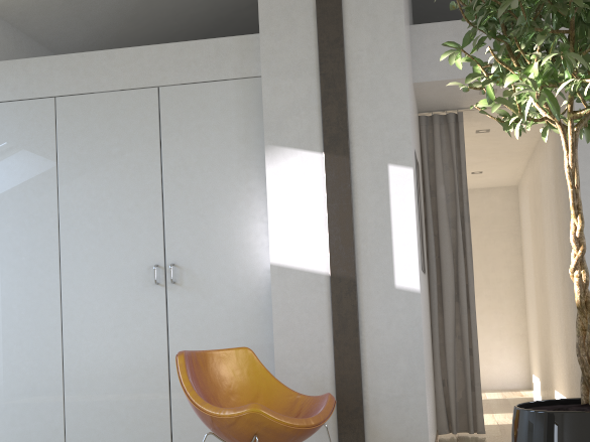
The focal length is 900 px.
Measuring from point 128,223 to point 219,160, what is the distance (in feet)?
2.11

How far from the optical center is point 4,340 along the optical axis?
17.2 ft

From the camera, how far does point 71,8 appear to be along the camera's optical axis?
5.98m

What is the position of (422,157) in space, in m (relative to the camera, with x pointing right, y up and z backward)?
(0.91, 0.45, -6.42)

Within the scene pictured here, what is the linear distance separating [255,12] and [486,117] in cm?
205

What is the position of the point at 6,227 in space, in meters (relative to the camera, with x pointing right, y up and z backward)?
(-1.72, -0.04, -5.33)

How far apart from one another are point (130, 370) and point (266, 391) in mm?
986

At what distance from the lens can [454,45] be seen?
260 cm

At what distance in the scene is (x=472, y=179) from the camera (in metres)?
9.63

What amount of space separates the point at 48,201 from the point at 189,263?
94 centimetres

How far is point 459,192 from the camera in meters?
6.36

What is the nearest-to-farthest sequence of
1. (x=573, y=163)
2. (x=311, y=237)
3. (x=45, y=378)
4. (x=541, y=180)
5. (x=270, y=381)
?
(x=573, y=163)
(x=270, y=381)
(x=311, y=237)
(x=45, y=378)
(x=541, y=180)

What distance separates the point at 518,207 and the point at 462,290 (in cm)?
424

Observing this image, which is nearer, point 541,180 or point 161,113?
point 161,113

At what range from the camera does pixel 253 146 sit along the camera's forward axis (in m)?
5.11

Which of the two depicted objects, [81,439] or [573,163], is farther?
[81,439]

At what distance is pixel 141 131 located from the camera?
17.2ft

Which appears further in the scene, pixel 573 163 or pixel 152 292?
pixel 152 292

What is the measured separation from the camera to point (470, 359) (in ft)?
20.5

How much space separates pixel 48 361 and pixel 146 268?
0.80 meters

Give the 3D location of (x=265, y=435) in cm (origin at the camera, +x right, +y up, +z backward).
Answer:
(-13, -96, -394)

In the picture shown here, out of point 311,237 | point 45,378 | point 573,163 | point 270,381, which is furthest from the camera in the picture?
point 45,378

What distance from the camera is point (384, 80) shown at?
4871 millimetres
